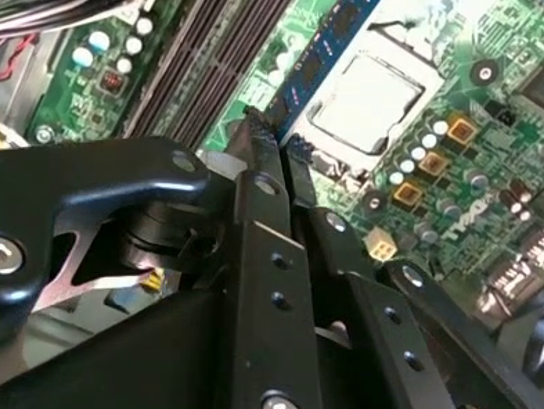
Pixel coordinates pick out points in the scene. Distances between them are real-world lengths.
The estimated distance from the spot at <198, 355> to the spot at <541, 46> is 214 mm.
The estimated distance from the spot at <202, 83> to the spot at <321, 322> is 141 mm.
The estimated distance from the spot at <453, 291> to the spot at <170, 155> is 228 mm.
Of the spot at <202, 83> and the spot at <407, 340>, the shallower in depth is the spot at <407, 340>.
The spot at <170, 155> appears at a camera distance of 112 mm.
